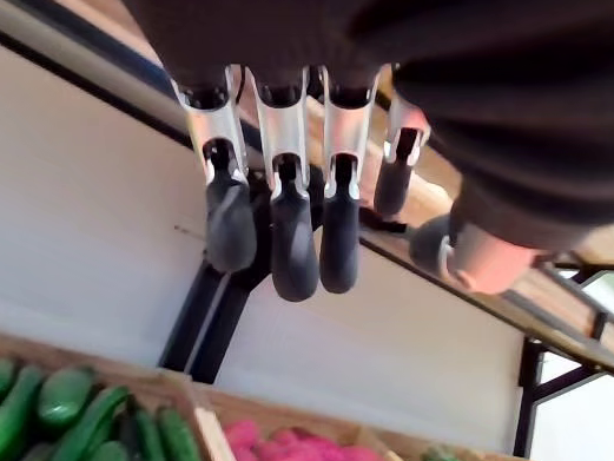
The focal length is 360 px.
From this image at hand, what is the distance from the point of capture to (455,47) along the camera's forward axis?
0.226ft

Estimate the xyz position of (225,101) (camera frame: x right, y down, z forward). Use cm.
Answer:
(-2.8, -4.3, 11.9)

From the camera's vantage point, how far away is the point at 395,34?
70 millimetres

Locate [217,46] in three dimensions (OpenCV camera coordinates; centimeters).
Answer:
(-2.1, -4.4, 8.4)

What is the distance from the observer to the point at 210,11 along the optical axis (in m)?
0.072

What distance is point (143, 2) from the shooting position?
0.072m

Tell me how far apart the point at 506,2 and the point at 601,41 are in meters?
0.018

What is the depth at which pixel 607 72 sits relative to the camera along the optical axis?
0.064m

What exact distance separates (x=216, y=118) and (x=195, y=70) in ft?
0.089

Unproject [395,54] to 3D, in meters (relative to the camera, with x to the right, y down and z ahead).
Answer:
(0.018, -0.037, 0.075)

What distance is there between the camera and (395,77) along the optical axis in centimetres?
9.3

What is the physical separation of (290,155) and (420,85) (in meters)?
0.067

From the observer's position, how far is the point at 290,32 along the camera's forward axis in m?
0.077

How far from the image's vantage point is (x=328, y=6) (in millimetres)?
69

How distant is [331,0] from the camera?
68 mm
